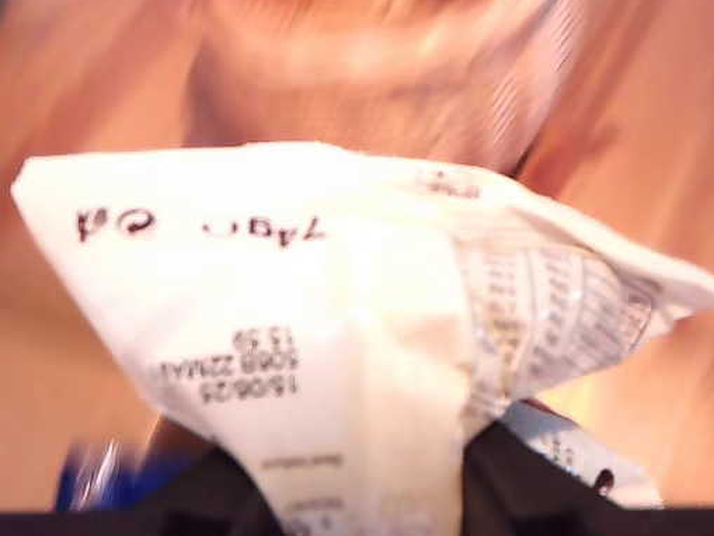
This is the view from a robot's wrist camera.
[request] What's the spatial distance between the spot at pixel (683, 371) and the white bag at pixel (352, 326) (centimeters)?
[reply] roughly 27 cm
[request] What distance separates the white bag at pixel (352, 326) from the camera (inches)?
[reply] Depth: 3 in.
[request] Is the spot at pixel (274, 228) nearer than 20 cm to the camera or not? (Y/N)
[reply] Y
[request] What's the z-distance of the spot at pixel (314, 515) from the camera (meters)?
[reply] 0.08 m, roughly.
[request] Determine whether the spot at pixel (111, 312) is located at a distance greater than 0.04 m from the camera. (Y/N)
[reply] Y
